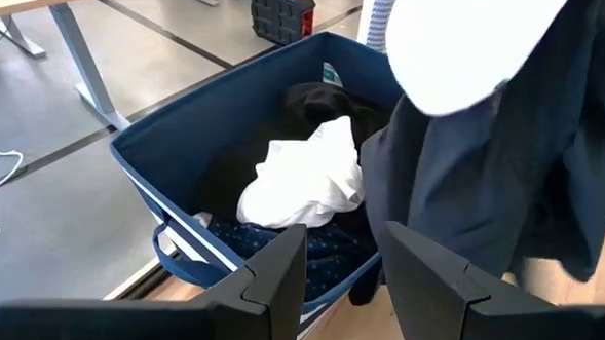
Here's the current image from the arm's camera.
[request] Distance to the bin at pixel x=185, y=124 exceeds distance to the black garments at pixel x=493, y=166 by how much?
Options: 1.81 meters | 0.46 meters | 0.91 meters | 0.23 meters
[reply] 0.23 meters
[request] Depth of pixel x=147, y=42 from the viewer?
Options: 1.29 meters | 2.72 meters
[reply] 2.72 meters
[request] How far into the scene is pixel x=14, y=33, counting from the camera?
Options: 2.64 meters | 3.89 meters
[reply] 2.64 meters
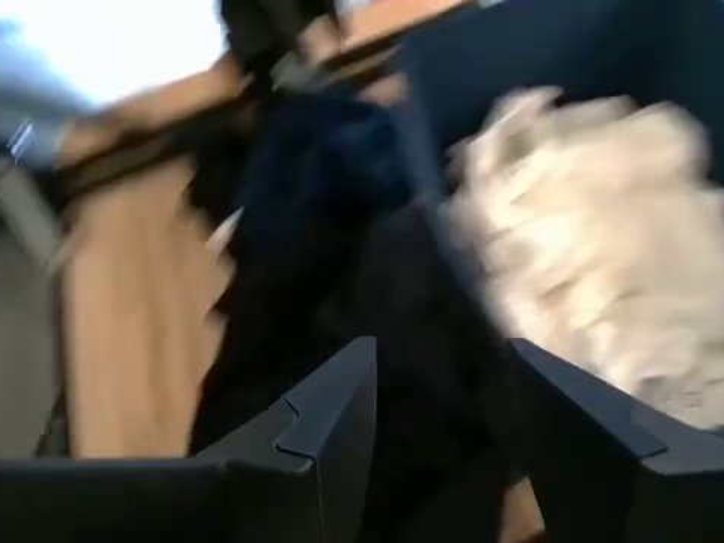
[request] Distance to pixel x=147, y=190 exceeds distance to the bin wall at pixel x=631, y=62 by how much?
Options: 1.05 meters | 0.29 meters | 0.55 meters | 0.15 meters
[reply] 0.29 meters
[request] Depth of pixel x=439, y=124 from the viewer?
Options: 0.33 meters | 0.50 meters
[reply] 0.50 meters
[request] How far into the scene is pixel x=193, y=373, counting from the camera?
Options: 1.08 meters | 1.89 meters | 0.61 meters
[reply] 0.61 meters
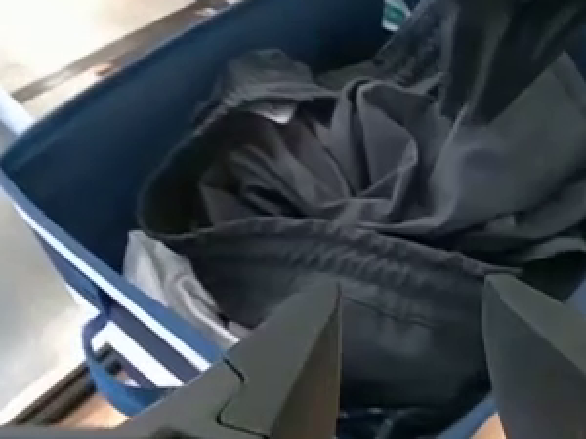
[request] Distance to pixel x=34, y=47 exceeds distance to pixel x=0, y=198 by how much?
Options: 0.92 meters | 0.49 meters
[reply] 0.49 meters
[request] Depth of the dark garment at pixel x=524, y=141 from the viewer?
Options: 0.21 meters | 0.34 meters
[reply] 0.34 meters
[request] How far into the scene is pixel x=358, y=8, counting from the camera?
Options: 0.53 meters | 0.32 meters
[reply] 0.53 meters
